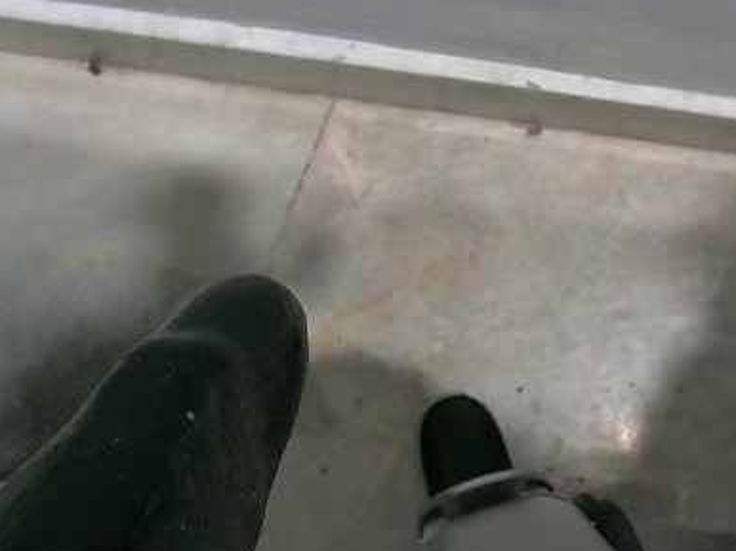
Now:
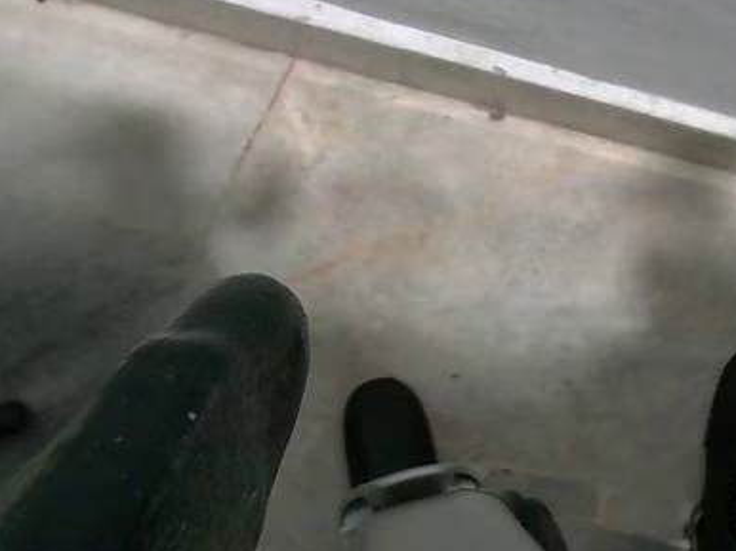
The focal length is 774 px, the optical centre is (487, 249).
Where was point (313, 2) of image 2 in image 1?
[347, 42]
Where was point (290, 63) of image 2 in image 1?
[331, 104]
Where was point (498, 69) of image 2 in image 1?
[531, 84]
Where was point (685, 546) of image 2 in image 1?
out of view
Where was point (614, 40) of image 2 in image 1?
[641, 41]
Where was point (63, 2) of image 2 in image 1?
[117, 73]
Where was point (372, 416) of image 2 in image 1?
[445, 434]
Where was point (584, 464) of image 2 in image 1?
[659, 465]
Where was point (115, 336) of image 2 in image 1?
hidden
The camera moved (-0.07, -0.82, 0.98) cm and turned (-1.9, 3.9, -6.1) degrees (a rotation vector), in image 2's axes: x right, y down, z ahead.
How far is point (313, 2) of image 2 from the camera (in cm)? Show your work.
Same point in image 1: (347, 42)
Lens distortion: small
Without the rotation = (347, 42) rotated by (1.9, -3.9, 6.1) degrees = (315, -6)
Parallax in y = -6 - 2 = -8 px, too small to triangulate
Estimated depth: about 53.2 cm
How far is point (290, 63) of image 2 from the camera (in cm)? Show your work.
Same point in image 1: (331, 104)
Lens distortion: small
Without the rotation = (331, 104) rotated by (1.9, -3.9, 6.1) degrees = (292, 56)
Parallax in y = 56 - 63 = -7 px, too small to triangulate
Estimated depth: about 62.6 cm
